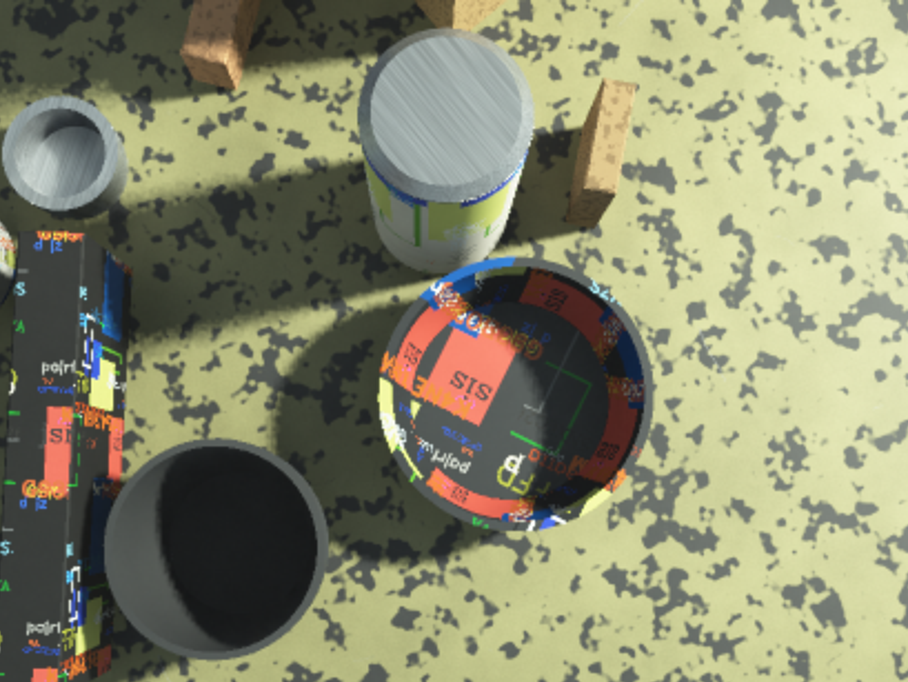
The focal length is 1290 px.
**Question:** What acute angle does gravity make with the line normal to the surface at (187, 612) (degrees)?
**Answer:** roughly 78 deg

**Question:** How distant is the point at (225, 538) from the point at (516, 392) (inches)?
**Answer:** roughly 5 in

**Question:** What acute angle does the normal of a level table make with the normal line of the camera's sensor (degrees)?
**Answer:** roughly 7 deg

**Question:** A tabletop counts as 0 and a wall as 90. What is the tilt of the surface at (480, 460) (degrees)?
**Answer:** roughly 0 deg

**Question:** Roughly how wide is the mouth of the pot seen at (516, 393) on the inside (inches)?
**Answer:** roughly 4 in

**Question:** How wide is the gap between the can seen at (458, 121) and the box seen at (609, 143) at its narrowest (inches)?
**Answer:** roughly 1 in

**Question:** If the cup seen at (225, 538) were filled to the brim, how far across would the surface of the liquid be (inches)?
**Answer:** roughly 3 in

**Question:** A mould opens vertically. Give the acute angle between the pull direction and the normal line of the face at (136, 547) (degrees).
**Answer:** roughly 84 deg

